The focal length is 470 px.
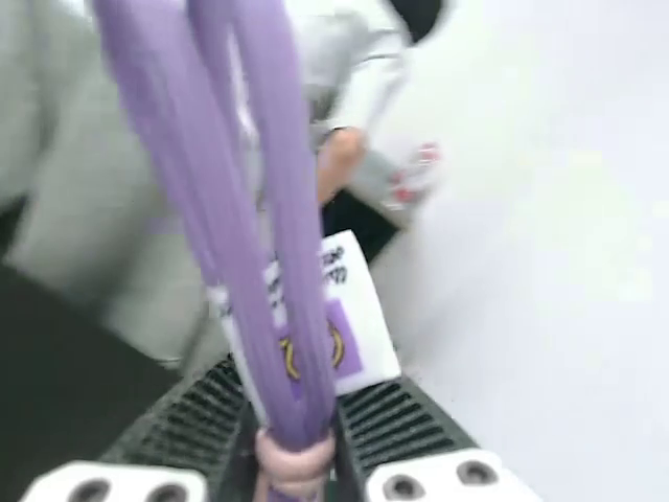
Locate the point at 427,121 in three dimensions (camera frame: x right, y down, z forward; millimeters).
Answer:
(374, -465, 1803)

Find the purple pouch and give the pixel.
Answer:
(246, 200)

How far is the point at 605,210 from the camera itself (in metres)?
0.92

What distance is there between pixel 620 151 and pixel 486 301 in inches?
16.25

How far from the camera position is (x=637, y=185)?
34.69 inches

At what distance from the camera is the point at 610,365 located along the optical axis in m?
0.74

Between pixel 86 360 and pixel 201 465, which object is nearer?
pixel 201 465

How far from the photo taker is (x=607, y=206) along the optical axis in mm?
919

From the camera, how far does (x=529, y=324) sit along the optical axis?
94.2cm

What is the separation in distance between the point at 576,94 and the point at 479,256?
0.46 metres

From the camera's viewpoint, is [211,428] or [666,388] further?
[666,388]

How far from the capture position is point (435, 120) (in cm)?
176.2

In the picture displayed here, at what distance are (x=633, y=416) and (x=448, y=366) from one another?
0.44 metres

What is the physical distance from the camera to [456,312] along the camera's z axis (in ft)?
3.84

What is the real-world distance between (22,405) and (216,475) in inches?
16.91

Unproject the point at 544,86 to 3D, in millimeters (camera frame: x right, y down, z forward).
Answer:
(588, -431, 1300)

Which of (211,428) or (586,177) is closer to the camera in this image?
(211,428)

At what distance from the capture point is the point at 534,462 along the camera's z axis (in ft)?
2.49
